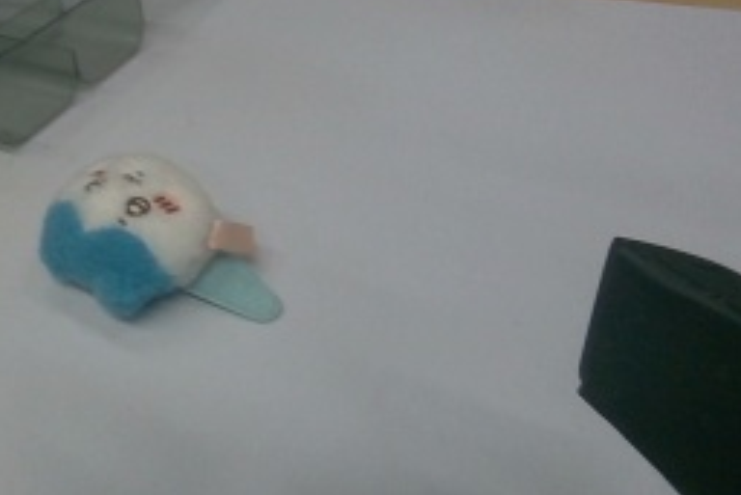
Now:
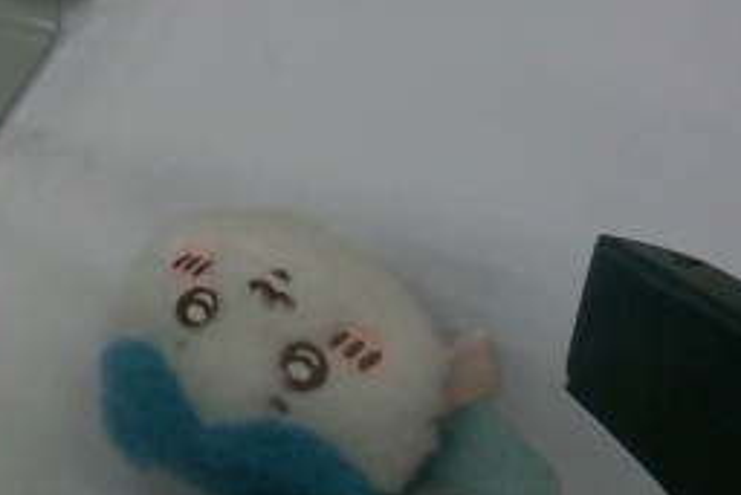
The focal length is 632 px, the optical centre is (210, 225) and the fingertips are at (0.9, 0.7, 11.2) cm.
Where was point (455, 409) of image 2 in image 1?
[222, 251]
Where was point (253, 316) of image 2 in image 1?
[120, 186]
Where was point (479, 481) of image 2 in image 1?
[232, 297]
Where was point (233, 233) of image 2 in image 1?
[123, 158]
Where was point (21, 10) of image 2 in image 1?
[51, 86]
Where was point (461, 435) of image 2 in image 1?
[230, 276]
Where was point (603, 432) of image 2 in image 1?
[316, 287]
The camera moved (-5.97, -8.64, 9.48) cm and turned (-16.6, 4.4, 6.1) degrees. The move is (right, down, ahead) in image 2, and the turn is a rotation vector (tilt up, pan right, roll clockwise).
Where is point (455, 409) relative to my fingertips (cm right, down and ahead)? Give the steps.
In image 1: (222, 251)
Lens distortion: small
Corrected for the turn = (222, 251) rotated by (16.6, -4.4, -6.1) degrees = (166, 66)
Shift in y = 66 - 409 = -343 px
Pixels from centre = 66 - 225 = -159 px
Depth = (focal length · move down - pixels from centre · move ahead) / shift = (632 · (-8.64) - (-159) · 9.48) / (-343) = (-5460.48 - (-1507.32)) / (-343) = -3953.16 / (-343) = 11.5 cm
Right of the camera = (x - centre x) · depth / focal length = (455 - 210) · 11.5 / 632 = 4.5 cm
Down from the camera = (y - centre y) · depth / focal length = (409 - 225) · 11.5 / 632 = 3.3 cm
Offset = (right, down, depth) - fingertips = (4.5, 3.3, 11.5) - (0.9, 0.7, 11.2) = (3.6, 2.6, 0.3) cm
Between the fingers? no
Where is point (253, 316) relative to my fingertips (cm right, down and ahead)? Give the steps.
In image 1: (120, 186)
Lens distortion: small
Corrected for the turn = (120, 186) rotated by (16.6, -4.4, -6.1) degrees = (48, 5)
Shift in y = 5 - 316 = -311 px
Pixels from centre = 5 - 225 = -220 px
Depth = (focal length · move down - pixels from centre · move ahead) / shift = (632 · (-8.64) - (-220) · 9.48) / (-311) = (-5460.48 - (-2085.6)) / (-311) = -3374.88 / (-311) = 10.9 cm
Right of the camera = (x - centre x) · depth / focal length = (253 - 210) · 10.9 / 632 = 0.7 cm
Down from the camera = (y - centre y) · depth / focal length = (316 - 225) · 10.9 / 632 = 1.6 cm
Offset = (right, down, depth) - fingertips = (0.7, 1.6, 10.9) - (0.9, 0.7, 11.2) = (-0.2, 0.9, -0.3) cm
Between the fingers? yes
